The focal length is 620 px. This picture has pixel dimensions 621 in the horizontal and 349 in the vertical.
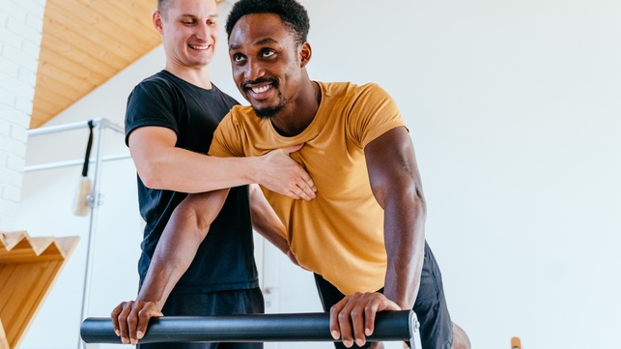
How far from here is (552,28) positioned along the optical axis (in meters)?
4.18

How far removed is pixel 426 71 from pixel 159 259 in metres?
3.31

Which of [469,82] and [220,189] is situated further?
[469,82]

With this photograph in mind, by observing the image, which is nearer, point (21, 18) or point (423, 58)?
point (21, 18)

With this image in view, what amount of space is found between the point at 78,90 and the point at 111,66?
1.23 feet

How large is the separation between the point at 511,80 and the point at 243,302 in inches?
122

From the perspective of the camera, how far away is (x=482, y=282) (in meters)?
3.92

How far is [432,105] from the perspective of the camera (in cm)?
433

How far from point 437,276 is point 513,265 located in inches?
86.1

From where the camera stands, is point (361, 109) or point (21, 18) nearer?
point (361, 109)

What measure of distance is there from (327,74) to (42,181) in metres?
2.67

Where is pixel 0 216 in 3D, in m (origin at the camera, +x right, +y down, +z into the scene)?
(-1.49, 0.20, 3.00)

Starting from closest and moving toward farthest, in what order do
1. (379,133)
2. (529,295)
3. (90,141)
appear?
(379,133) → (90,141) → (529,295)

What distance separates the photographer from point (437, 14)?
450cm

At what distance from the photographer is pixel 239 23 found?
1.52 meters

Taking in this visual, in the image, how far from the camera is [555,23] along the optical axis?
4.18 m

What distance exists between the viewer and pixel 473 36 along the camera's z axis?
171 inches

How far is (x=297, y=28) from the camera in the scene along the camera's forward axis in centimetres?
157

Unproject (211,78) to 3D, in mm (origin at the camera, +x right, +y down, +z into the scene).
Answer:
(-818, -794, 5177)

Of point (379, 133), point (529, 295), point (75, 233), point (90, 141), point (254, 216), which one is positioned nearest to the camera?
point (379, 133)

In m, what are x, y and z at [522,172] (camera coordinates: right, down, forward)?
(1.37, -0.01, 4.00)

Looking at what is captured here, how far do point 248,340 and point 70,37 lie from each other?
447 centimetres

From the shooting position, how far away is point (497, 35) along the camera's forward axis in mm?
4290
